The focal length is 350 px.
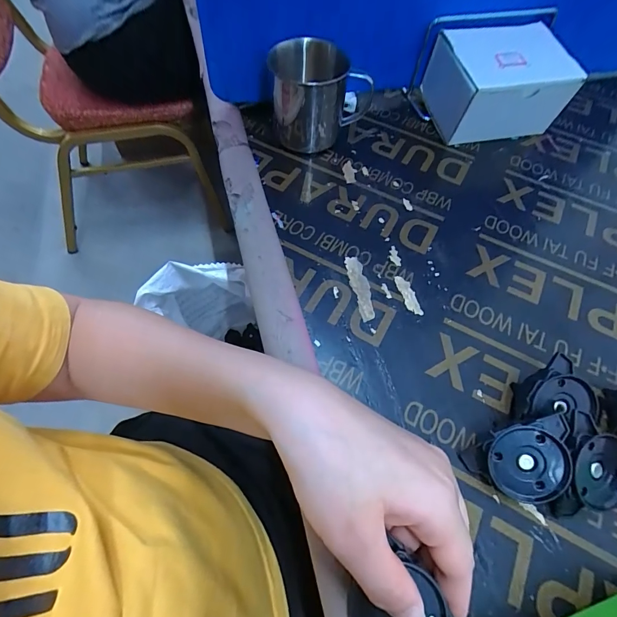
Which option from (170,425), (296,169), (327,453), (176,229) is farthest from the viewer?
(176,229)

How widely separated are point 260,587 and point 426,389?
7.71 inches

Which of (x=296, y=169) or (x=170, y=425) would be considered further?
(x=170, y=425)

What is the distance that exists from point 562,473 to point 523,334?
3.91 inches

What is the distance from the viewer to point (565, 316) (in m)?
0.271

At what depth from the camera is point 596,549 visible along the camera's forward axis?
19.8 cm

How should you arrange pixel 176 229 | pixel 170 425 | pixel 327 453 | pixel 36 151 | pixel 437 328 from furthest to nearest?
pixel 36 151, pixel 176 229, pixel 170 425, pixel 437 328, pixel 327 453

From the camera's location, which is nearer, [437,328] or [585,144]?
[437,328]

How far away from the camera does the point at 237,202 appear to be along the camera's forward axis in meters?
0.310

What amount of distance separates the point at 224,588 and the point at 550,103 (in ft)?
1.638

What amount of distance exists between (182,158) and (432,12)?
82.5cm

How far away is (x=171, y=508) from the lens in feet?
0.861

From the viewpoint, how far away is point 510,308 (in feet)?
0.892

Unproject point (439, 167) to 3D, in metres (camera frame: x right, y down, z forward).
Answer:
(0.129, -0.138, 0.344)

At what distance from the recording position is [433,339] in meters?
0.258

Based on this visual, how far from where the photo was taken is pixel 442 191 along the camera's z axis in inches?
13.00

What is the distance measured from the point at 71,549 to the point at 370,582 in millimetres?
176

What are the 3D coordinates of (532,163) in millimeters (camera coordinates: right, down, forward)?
(224, -145, 350)

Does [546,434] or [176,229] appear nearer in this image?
[546,434]

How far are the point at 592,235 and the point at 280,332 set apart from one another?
290mm

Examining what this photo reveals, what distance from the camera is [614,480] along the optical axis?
203 millimetres

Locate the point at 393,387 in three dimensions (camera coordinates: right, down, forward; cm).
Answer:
(5.8, 5.4, 23.9)

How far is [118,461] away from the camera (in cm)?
28.5
